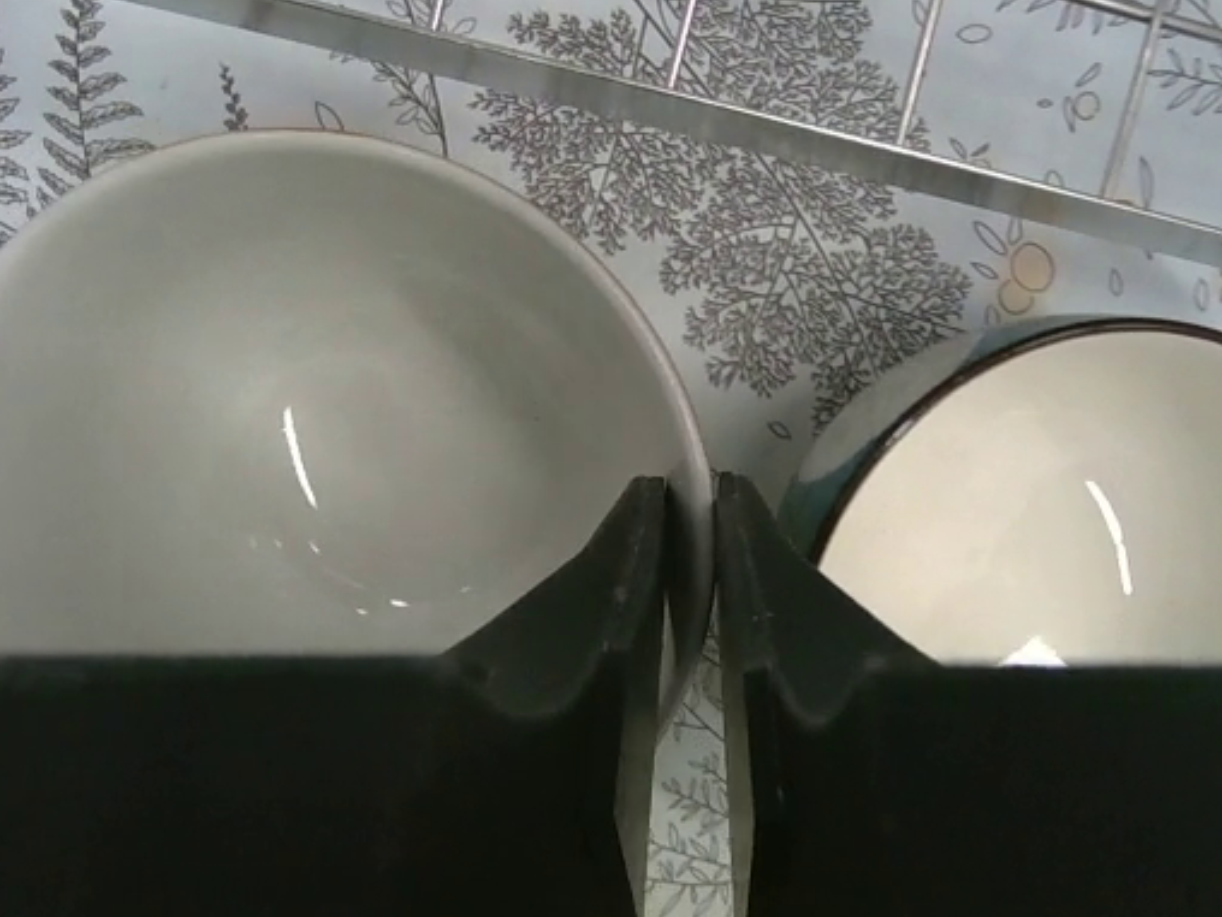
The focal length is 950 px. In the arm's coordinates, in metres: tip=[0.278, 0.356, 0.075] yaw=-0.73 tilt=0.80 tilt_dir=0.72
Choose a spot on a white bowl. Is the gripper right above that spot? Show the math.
White bowl: at (292, 391)
Where the gripper would land: (692, 498)
Error right in the picture ≈ -0.070 m
Error up in the picture ≈ 0.015 m
Picture right, in the arm's axes = (cos(yaw), sin(yaw)) = (cos(-0.73), sin(-0.73)) = (0.745, -0.667)
Picture up, in the arm's axes = (-sin(yaw), cos(yaw)) = (0.667, 0.745)
Move = error right · picture right + error up · picture up = -0.070 · (0.745, -0.667) + 0.015 · (0.667, 0.745) = (-0.042, 0.058) m
New position = tip + move = (0.278, 0.356) + (-0.042, 0.058) = (0.236, 0.414) m
Length of the move = √((-0.042)² + 0.058²) = 0.072 m
Lined up (within 0.02 m)? 0.072 ≥ 0.02, so no
